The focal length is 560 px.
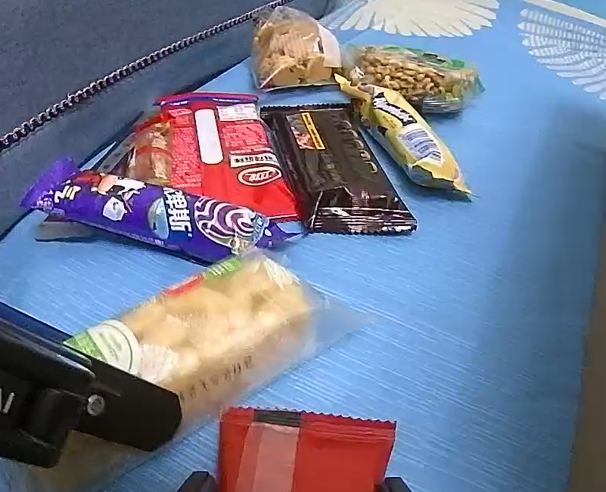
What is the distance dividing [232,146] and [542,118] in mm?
242

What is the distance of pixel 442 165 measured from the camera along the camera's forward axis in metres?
0.296

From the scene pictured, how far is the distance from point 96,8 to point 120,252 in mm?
157

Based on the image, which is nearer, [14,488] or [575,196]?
[14,488]

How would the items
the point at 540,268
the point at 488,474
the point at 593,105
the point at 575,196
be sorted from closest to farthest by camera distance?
the point at 488,474, the point at 540,268, the point at 575,196, the point at 593,105

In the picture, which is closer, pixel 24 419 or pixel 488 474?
pixel 24 419

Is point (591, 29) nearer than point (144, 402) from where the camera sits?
No

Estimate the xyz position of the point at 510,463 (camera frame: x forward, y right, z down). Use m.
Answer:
(0.186, 0.077, 0.077)

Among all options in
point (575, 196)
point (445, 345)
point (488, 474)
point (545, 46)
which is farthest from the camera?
point (545, 46)

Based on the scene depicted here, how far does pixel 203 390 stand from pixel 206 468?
0.088 feet

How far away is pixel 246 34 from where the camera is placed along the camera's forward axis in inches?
18.14

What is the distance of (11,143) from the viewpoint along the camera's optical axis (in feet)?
0.896

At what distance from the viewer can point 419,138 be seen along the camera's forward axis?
0.309 meters

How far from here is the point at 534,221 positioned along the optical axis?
0.301m

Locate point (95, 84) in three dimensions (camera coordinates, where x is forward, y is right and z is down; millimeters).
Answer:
(323, -125, -104)

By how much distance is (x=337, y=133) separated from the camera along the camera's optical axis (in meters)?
0.328

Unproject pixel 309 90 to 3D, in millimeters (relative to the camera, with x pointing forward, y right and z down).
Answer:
(406, 4, -116)

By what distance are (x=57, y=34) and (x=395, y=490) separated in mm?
289

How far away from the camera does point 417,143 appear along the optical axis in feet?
1.010

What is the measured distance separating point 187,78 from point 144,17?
0.072 meters

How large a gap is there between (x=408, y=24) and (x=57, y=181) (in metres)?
0.422

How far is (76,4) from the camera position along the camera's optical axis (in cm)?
28.8

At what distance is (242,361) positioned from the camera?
0.627ft
